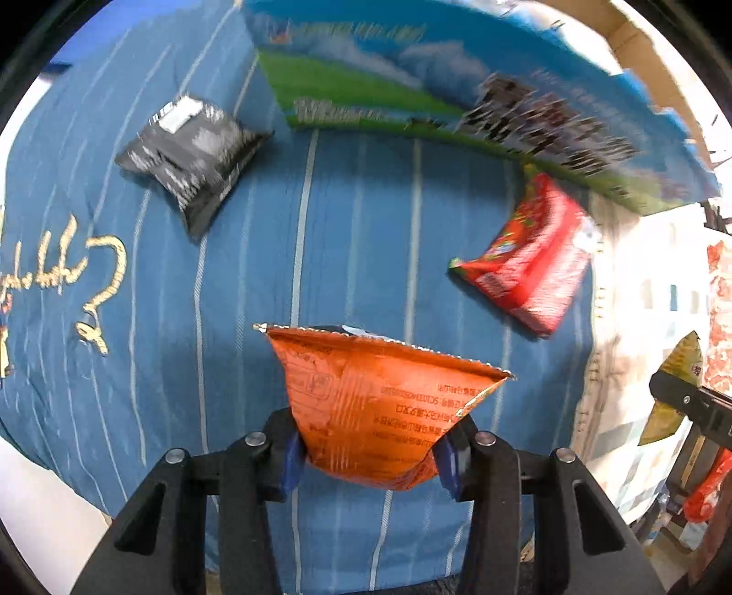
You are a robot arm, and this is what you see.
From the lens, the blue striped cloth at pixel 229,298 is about 15.0 centimeters away.
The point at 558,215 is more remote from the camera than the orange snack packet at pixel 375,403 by 6.2 centimeters.
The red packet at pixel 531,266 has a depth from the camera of 13.8 centimeters.
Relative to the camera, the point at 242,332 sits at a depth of 15.2 centimeters.
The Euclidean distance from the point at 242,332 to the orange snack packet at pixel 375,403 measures 10.8 centimeters.
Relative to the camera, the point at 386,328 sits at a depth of 15.3 centimeters.
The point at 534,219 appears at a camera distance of 14.2 centimeters.
